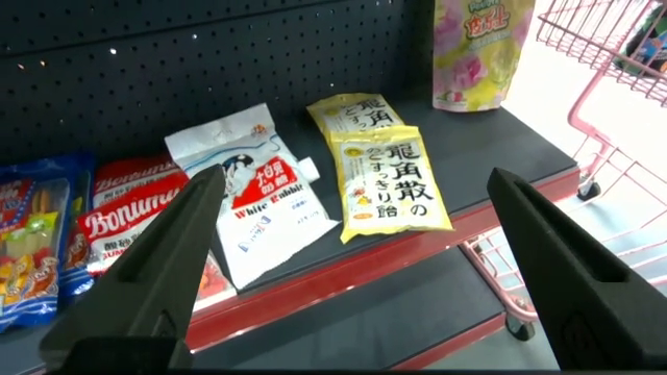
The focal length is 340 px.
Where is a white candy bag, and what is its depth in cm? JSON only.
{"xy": [274, 220], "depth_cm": 39.7}
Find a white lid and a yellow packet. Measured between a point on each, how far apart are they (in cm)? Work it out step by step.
White lid: at (306, 166), depth ≈ 45.6 cm
Yellow packet: at (388, 188), depth ≈ 43.5 cm
Offset across the image ≈ 10.9 cm
Depth offset = 45.6 - 43.5 = 2.1 cm
Distance = √(offset across the image² + depth offset²) = √(10.9² + 2.1²) = 11.1 cm
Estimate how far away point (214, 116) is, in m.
0.53
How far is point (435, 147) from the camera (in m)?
0.53
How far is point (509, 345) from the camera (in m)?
0.82
